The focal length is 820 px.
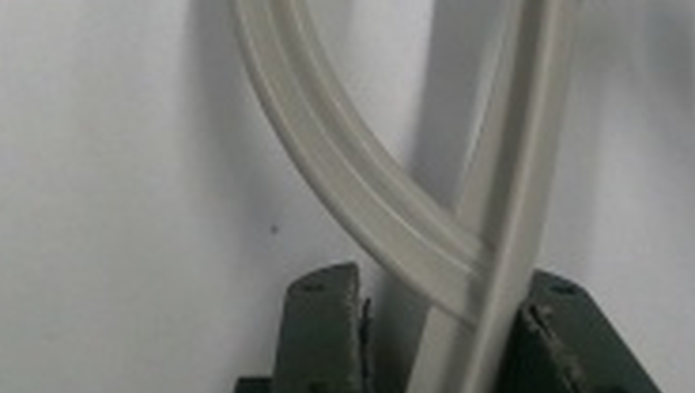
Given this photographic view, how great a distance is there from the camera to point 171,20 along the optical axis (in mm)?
137

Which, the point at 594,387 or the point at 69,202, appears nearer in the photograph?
the point at 594,387

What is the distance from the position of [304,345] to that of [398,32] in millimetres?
70

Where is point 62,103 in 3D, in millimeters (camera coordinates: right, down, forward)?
(-45, -14, 131)

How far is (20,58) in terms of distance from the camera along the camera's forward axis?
0.441 ft

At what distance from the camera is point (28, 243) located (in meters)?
0.123

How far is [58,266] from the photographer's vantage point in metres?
0.121

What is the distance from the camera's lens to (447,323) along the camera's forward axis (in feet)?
0.292

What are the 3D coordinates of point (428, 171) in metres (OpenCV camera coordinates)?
(0.012, -0.003, 0.127)

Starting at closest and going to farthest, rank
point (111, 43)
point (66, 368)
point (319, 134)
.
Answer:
1. point (319, 134)
2. point (66, 368)
3. point (111, 43)

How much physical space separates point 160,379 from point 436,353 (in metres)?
0.046

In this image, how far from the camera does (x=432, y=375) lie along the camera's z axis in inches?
3.45

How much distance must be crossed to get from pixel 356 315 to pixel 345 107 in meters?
0.023

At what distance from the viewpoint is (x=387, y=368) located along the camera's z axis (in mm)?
97

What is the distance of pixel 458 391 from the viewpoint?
86mm

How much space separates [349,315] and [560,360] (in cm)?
2.3

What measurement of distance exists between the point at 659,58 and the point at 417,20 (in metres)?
0.040

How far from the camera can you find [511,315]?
0.088 meters

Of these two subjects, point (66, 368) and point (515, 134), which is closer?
point (515, 134)

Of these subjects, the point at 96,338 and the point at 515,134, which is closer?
the point at 515,134

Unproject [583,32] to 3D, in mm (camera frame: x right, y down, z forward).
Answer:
(38, -26, 136)

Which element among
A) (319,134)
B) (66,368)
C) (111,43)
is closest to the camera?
(319,134)

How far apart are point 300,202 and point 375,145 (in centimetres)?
3.5
